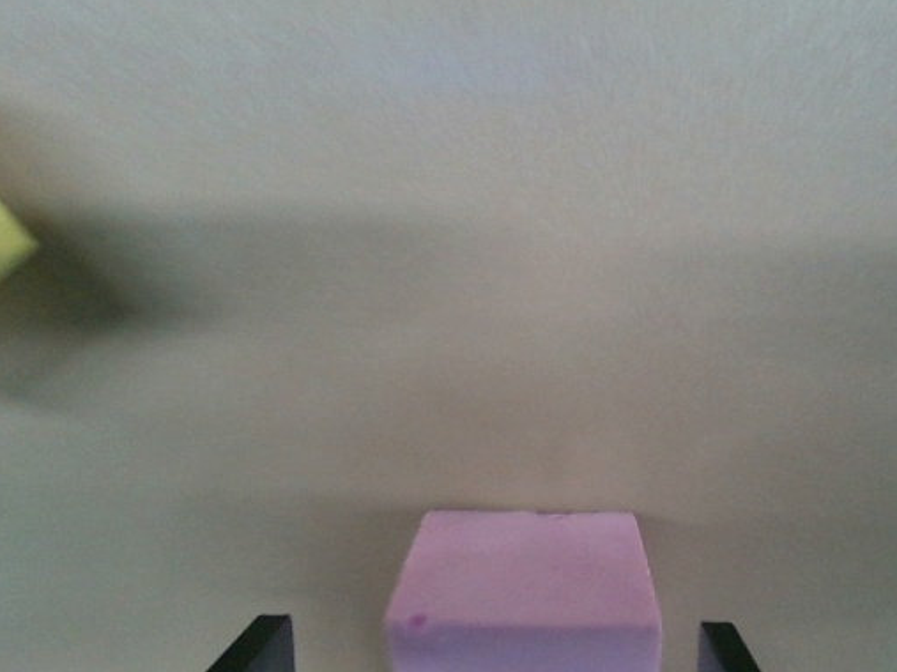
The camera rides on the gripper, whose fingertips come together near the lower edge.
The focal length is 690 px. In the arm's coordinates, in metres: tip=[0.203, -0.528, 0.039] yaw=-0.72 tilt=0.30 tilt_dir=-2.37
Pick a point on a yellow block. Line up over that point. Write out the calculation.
Yellow block: at (0, 243)
Spot straight below the gripper: (496, 655)
Error right in the picture ≈ -0.125 m
Error up in the picture ≈ 0.093 m
Picture right, in the arm's axes = (cos(yaw), sin(yaw)) = (cos(-0.72), sin(-0.72)) = (0.752, -0.659)
Picture up, in the arm's axes = (-sin(yaw), cos(yaw)) = (0.659, 0.752)
Move = error right × picture right + error up × picture up = -0.125 × (0.752, -0.659) + 0.093 × (0.659, 0.752) = (-0.033, 0.152) m
New position = tip + move = (0.203, -0.528) + (-0.033, 0.152) = (0.170, -0.376) m
Length of the move = √((-0.033)² + 0.152²) = 0.156 m
Lined up to begin with (within 0.02 m)? 0.156 ≥ 0.02, so no
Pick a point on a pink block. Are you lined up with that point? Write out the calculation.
Pink block: at (524, 614)
Spot straight below the gripper: (496, 655)
Error right in the picture ≈ 0.007 m
Error up in the picture ≈ 0.015 m
Picture right, in the arm's axes = (cos(yaw), sin(yaw)) = (cos(-0.72), sin(-0.72)) = (0.752, -0.659)
Picture up, in the arm's axes = (-sin(yaw), cos(yaw)) = (0.659, 0.752)
Move = error right × picture right + error up × picture up = 0.007 × (0.752, -0.659) + 0.015 × (0.659, 0.752) = (0.015, 0.007) m
New position = tip + move = (0.203, -0.528) + (0.015, 0.007) = (0.218, -0.521) m
Length of the move = √(0.015² + 0.007²) = 0.017 m
Lined up (within 0.02 m)? 0.017 < 0.02, so yes
